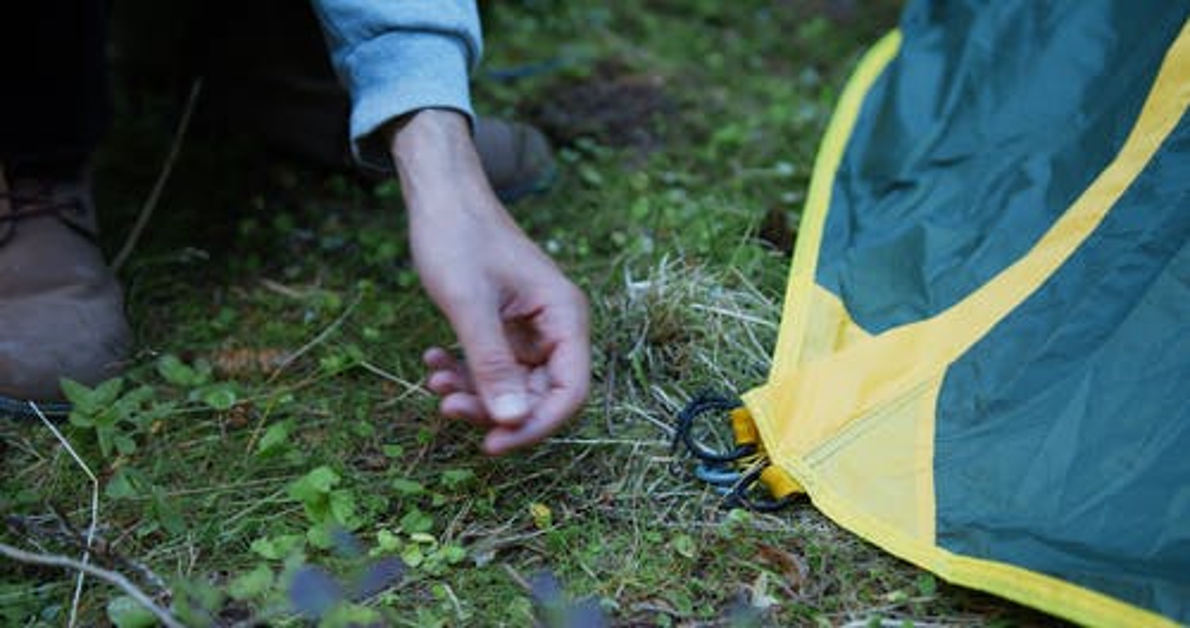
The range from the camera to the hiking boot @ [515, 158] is 142 cm.
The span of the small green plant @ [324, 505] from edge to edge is 4 cm.
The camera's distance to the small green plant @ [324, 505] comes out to 104 cm.
